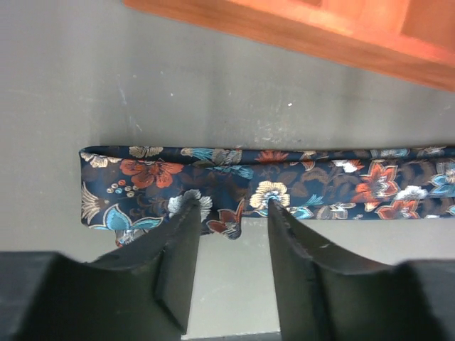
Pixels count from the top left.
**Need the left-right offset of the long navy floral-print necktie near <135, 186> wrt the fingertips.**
Left: 49 millimeters

